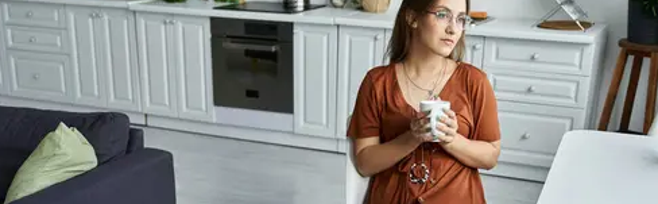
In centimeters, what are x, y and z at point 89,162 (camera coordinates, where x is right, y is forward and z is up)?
(-73, 218, -18)

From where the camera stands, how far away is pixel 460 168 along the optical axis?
5.70ft

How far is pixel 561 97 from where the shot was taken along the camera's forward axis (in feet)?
11.1

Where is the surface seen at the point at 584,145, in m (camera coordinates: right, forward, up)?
(0.68, 1.90, -0.11)

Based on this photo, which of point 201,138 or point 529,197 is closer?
point 529,197

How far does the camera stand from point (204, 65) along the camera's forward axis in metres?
4.11

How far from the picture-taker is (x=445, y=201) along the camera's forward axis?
1.70 m

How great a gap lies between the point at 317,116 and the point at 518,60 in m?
1.13

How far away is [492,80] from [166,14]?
6.15 feet

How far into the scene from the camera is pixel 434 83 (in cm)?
173

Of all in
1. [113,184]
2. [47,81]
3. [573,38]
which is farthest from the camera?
[47,81]

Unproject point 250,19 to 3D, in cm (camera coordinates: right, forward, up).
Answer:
(-43, 389, 45)

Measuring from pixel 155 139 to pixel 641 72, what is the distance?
2.72 m

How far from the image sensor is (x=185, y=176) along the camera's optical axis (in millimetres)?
3629

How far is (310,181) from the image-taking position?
3556 mm

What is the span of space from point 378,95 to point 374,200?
0.27 meters

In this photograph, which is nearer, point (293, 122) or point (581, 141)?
point (581, 141)

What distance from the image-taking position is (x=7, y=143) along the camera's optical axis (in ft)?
7.76

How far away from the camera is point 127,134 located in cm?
238

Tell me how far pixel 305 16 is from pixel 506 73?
107 cm

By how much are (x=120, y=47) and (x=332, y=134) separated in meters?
1.42

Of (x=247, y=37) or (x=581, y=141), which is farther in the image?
(x=247, y=37)

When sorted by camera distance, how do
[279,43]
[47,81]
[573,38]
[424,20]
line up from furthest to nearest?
[47,81] > [279,43] > [573,38] > [424,20]
